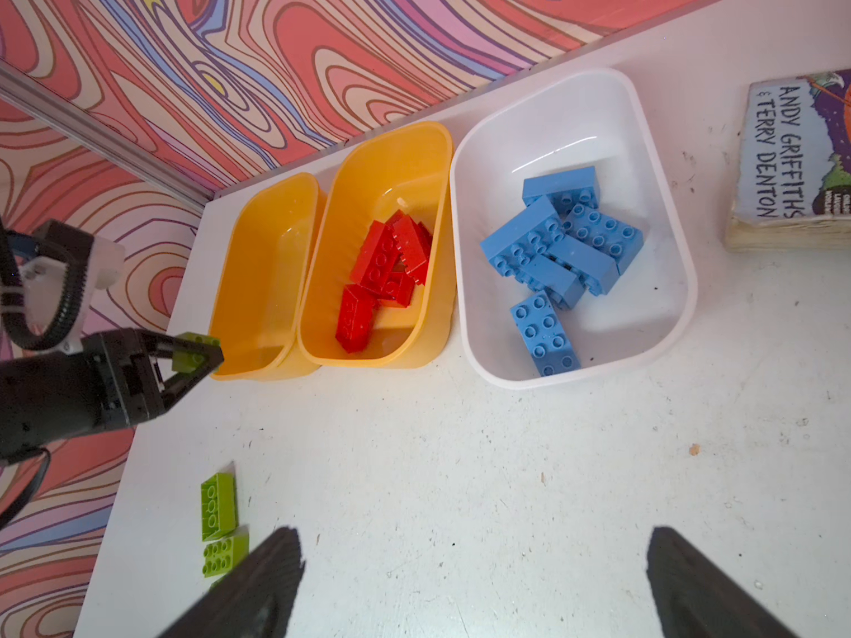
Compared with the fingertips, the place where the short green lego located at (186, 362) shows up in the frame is higher.
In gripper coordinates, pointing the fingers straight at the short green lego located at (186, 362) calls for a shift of 24.9 centimetres to the left and 8.5 centimetres down.
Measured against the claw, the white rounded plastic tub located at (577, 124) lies right.
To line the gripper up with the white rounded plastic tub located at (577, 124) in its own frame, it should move 10.8 centimetres to the right and 9.4 centimetres up.
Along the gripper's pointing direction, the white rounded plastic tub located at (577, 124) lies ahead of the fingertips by 33.7 centimetres.
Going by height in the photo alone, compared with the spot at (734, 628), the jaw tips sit higher.
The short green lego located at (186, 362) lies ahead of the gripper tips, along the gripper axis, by 23.2 centimetres.
